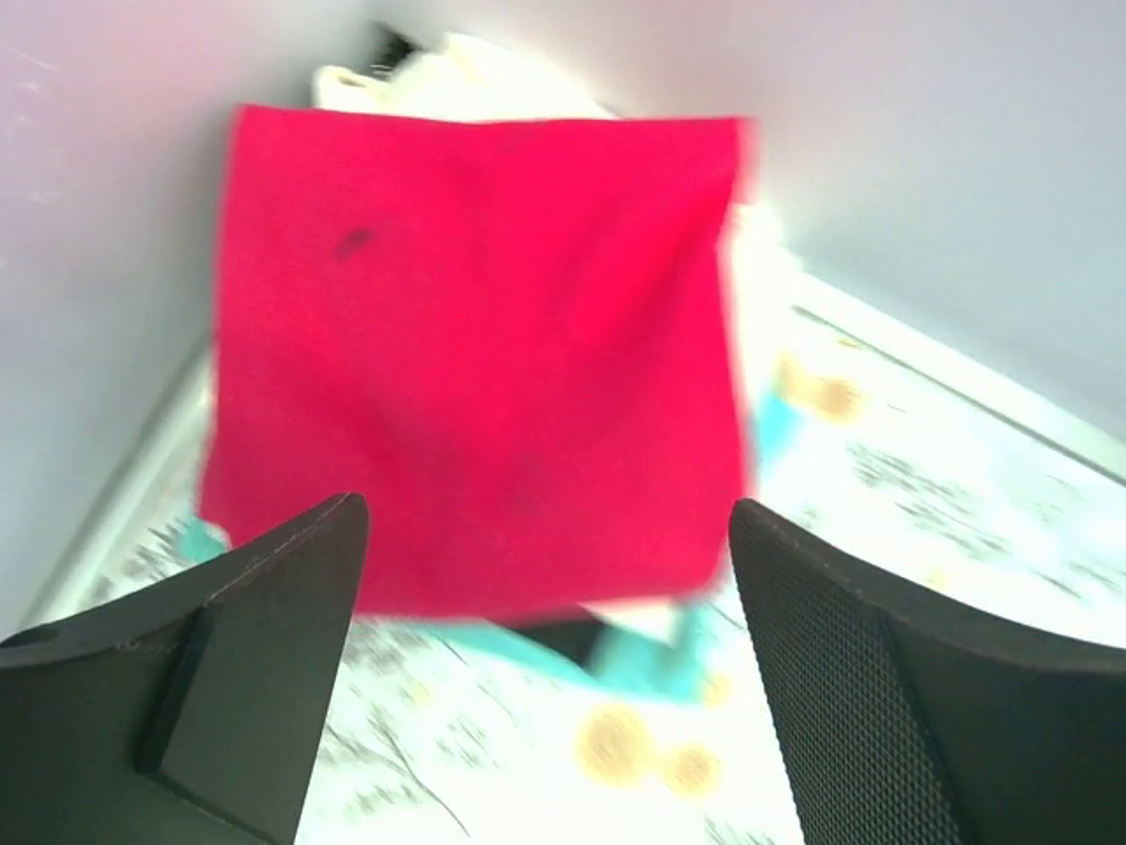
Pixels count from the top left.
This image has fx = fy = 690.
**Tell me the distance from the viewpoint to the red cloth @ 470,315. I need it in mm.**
about 293 mm

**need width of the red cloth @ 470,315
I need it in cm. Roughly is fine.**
about 21 cm

